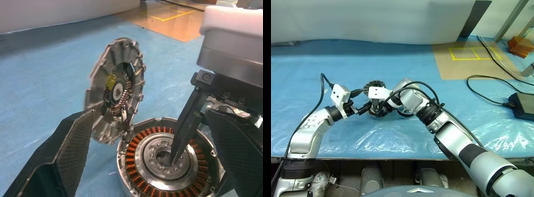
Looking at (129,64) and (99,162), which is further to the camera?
(99,162)

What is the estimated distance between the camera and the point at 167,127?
7.10 inches

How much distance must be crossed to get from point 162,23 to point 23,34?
428mm

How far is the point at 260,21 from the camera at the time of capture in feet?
0.231

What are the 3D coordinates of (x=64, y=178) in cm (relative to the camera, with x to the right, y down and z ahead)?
(-2.6, 3.2, 6.3)

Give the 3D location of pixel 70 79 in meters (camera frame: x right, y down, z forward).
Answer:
(-0.111, -0.035, 0.299)

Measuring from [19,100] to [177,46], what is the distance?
350mm

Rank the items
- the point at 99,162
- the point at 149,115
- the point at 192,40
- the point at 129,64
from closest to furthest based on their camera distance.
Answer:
the point at 129,64, the point at 99,162, the point at 149,115, the point at 192,40

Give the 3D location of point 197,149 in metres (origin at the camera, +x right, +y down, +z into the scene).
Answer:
(0.064, 0.050, 0.158)

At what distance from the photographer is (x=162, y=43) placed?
41.5cm

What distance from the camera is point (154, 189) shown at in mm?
133

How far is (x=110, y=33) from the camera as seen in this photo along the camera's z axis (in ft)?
1.579

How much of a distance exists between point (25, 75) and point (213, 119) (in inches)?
13.16

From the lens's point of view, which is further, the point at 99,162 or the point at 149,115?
the point at 149,115

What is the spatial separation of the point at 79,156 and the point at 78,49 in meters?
0.364

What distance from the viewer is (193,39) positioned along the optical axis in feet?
1.409

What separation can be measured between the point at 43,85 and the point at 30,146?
5.03 inches

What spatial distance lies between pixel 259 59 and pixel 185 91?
0.652ft

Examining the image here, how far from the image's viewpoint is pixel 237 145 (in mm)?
71

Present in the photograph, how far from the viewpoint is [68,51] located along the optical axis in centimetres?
39.0

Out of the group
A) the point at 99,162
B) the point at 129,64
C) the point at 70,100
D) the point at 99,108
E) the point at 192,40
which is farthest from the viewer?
the point at 192,40

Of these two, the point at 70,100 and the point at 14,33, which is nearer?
the point at 70,100

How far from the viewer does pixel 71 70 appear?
322 mm
